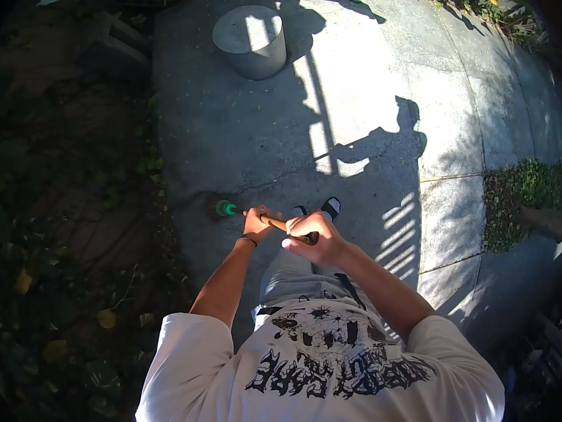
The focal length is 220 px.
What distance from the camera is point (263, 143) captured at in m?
1.355

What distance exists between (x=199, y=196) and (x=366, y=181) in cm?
114.9

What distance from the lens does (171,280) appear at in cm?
162.0

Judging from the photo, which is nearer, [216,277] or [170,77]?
[216,277]

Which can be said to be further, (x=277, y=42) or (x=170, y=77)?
(x=170, y=77)

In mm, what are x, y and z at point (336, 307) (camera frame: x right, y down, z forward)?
(107, 184, 374)

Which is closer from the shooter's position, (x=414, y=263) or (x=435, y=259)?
(x=414, y=263)

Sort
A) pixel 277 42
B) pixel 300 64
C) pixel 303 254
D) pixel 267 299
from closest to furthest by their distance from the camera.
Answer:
pixel 303 254 < pixel 267 299 < pixel 277 42 < pixel 300 64

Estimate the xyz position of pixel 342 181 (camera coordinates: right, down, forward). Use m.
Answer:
(0.400, -0.193, 1.359)

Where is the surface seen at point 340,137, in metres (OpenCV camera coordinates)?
(0.393, -0.479, 1.319)

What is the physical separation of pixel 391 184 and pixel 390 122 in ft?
1.418

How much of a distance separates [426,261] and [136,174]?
2534 millimetres

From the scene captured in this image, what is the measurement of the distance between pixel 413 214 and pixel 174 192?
177.1 centimetres

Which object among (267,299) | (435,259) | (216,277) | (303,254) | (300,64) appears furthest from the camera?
(435,259)

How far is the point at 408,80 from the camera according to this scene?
132.2 centimetres

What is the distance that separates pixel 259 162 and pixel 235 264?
999 millimetres

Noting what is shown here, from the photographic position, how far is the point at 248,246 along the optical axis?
0.556m

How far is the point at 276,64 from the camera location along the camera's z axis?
1.114 meters

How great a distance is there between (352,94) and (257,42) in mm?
705

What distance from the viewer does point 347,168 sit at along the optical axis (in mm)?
1344

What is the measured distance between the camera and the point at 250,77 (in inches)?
49.27

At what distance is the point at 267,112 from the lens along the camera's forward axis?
4.377 feet

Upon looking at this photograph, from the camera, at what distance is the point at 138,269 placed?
1110 mm
